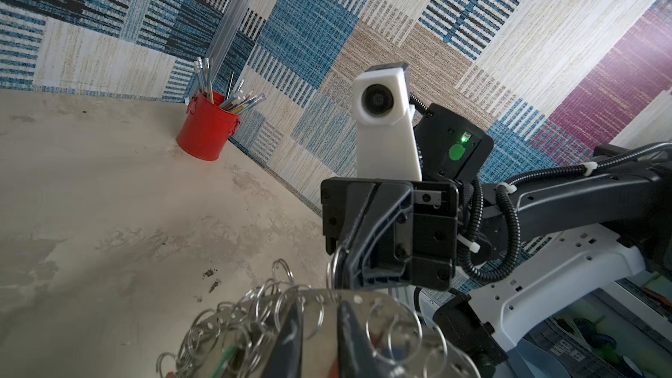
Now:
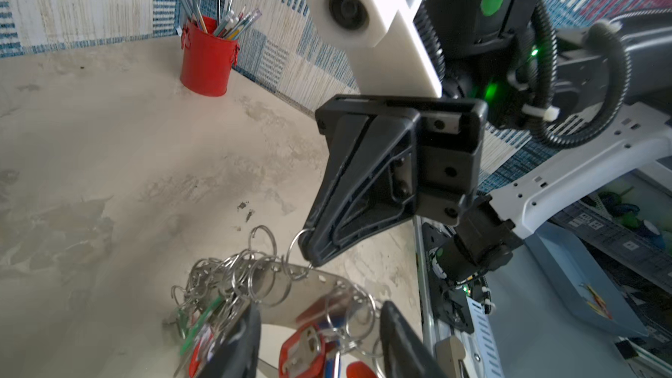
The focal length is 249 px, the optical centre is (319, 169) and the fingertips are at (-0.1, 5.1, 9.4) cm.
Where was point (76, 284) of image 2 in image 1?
out of view
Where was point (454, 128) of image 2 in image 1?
[438, 200]
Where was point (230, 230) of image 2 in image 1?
[189, 299]
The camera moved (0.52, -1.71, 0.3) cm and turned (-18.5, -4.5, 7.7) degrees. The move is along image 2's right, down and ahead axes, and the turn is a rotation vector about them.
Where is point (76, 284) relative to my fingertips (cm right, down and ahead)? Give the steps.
Match in image 1: out of view, so can't triangulate
Depth ≈ 22.4 cm
Right of the camera ≈ -21.9 cm
Down from the camera ≈ 9.8 cm
From the fingertips = (right, down, depth) - fingertips = (-21.9, 9.8, 22.4) - (-0.1, 5.1, 9.4) = (-21.8, 4.7, 13.0) cm
Is that point where the fingertips would close? no
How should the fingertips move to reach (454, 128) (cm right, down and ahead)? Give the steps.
Match in image 1: (438, 200)
Lens distortion: small, but non-square pixels can throw off triangulation
Depth ≈ 13.3 cm
Right of the camera = (x - centre x) * depth / focal length = (454 - 319) * 13.3 / 249 = 7.2 cm
Down from the camera = (y - centre y) * depth / focal length = (128 - 169) * 13.3 / 249 = -2.2 cm
From the fingertips = (right, down, depth) - fingertips = (7.2, -2.2, 13.3) - (-0.1, 5.1, 9.4) = (7.3, -7.3, 3.9) cm
Is that point where the fingertips would close? no
